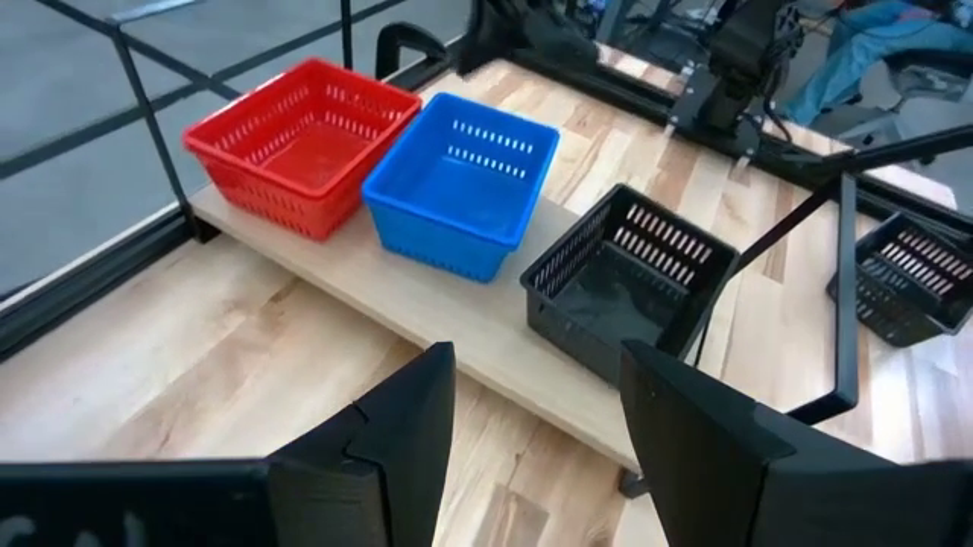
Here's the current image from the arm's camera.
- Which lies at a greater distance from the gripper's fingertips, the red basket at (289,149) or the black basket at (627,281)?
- The red basket.
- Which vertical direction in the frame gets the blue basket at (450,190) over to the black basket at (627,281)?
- Down.
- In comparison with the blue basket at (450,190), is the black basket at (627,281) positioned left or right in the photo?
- Right.
